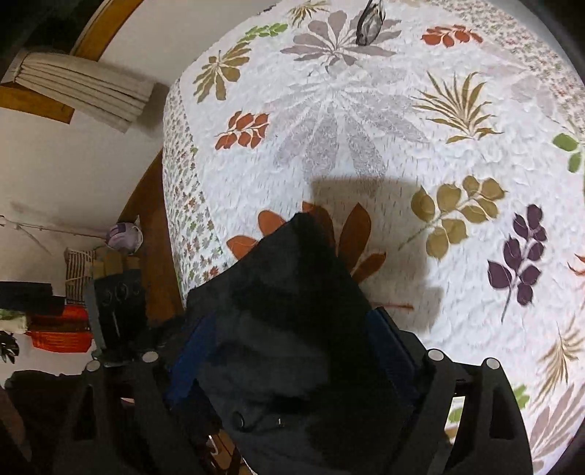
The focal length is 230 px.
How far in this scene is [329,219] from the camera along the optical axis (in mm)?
192

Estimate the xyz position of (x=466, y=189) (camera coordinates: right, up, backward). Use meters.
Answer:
(0.144, 0.049, -0.138)

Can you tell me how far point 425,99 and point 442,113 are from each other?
0.022 meters

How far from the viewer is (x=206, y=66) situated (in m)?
0.307

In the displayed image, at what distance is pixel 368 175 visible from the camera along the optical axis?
17.7 cm

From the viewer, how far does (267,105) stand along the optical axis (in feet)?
0.759

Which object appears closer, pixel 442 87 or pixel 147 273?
pixel 442 87

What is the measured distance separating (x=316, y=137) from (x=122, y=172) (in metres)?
1.491

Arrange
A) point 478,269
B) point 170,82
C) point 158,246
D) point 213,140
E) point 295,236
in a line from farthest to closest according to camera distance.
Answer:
point 158,246 > point 170,82 > point 213,140 > point 295,236 > point 478,269

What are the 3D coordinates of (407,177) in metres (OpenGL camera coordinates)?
(0.097, 0.059, -0.163)

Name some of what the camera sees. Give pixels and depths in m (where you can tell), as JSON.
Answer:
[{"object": "bed", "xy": [366, 128], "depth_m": 0.179}, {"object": "black pants", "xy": [293, 329]}]

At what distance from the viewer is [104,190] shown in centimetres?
111.5

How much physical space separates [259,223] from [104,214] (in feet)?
5.959

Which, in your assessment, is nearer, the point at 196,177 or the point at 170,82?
the point at 196,177

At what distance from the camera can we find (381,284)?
167 millimetres

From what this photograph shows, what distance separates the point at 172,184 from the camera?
325mm

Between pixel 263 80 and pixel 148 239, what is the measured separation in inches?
59.62

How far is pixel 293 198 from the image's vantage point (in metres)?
0.207
